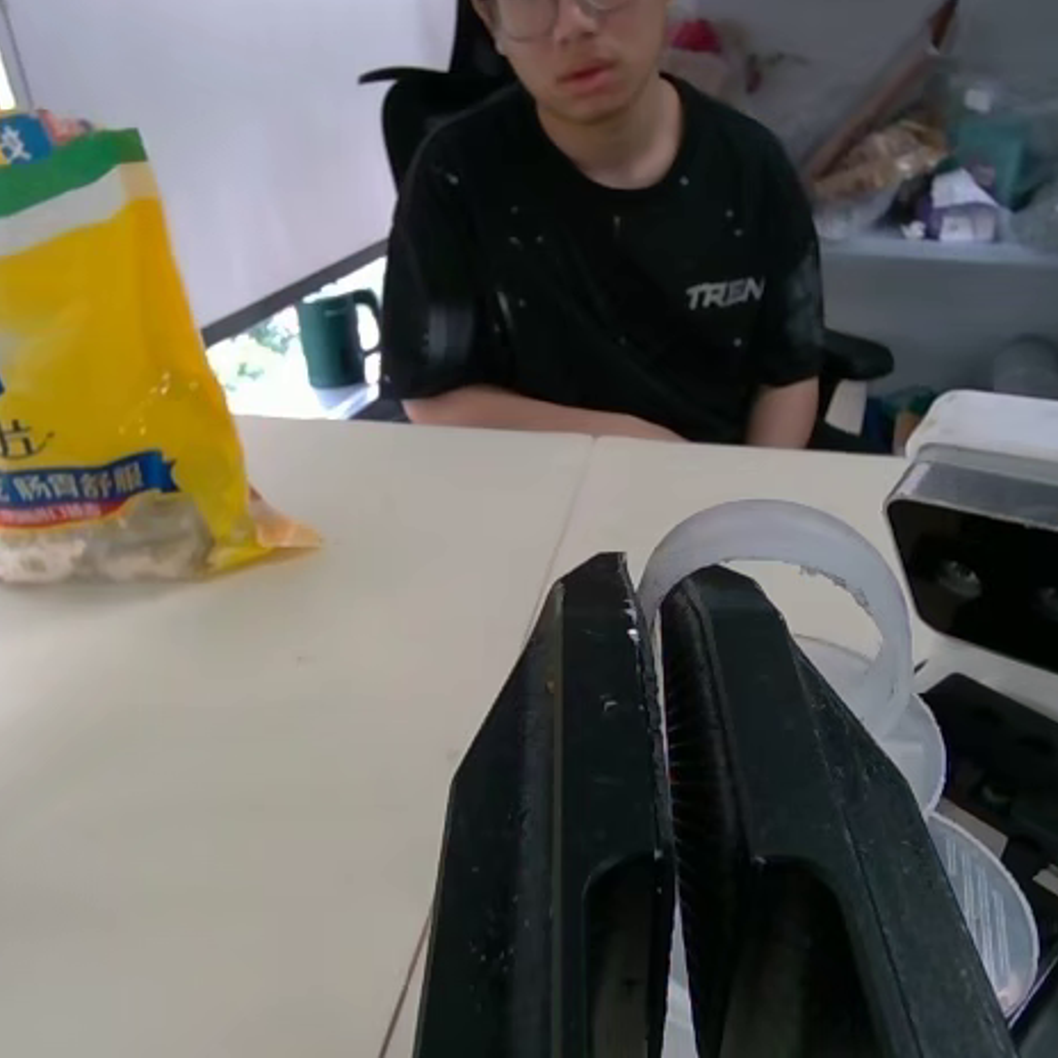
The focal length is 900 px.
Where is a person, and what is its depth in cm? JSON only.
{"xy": [600, 235], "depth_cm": 86.7}
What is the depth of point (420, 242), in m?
0.87
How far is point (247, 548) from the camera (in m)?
0.52
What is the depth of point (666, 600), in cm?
8.8
